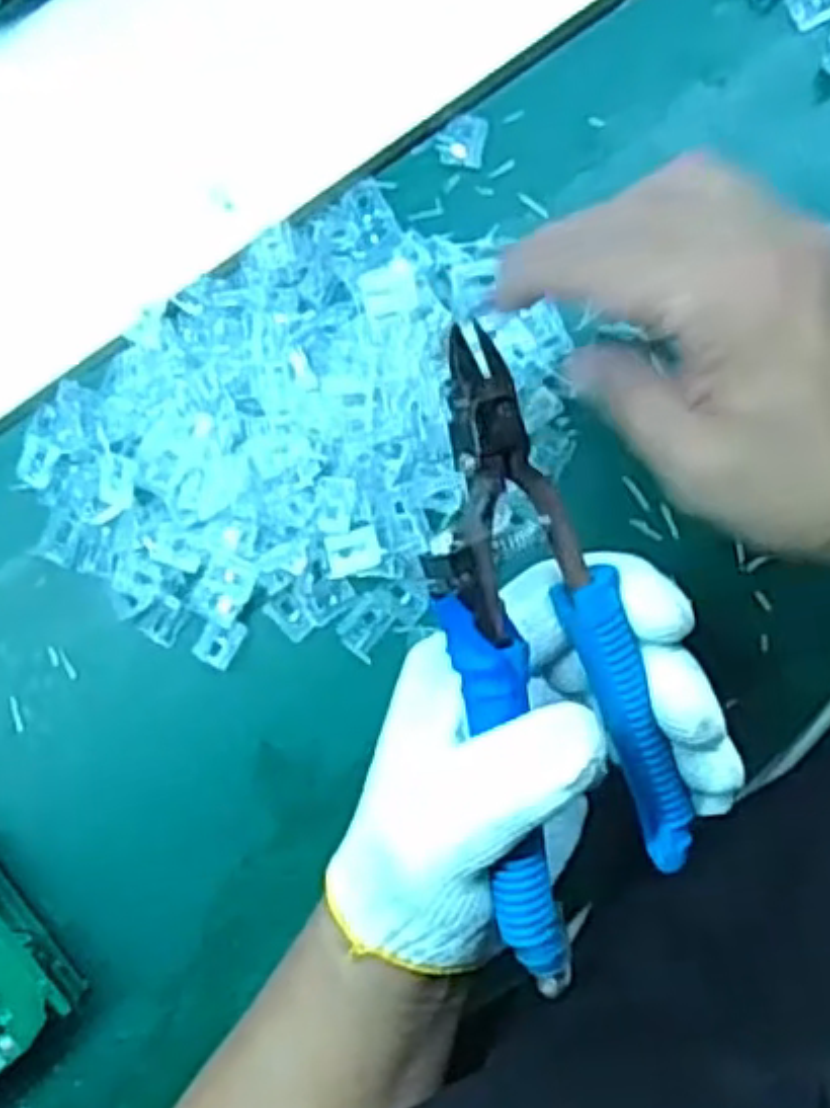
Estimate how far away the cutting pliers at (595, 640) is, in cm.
35.0
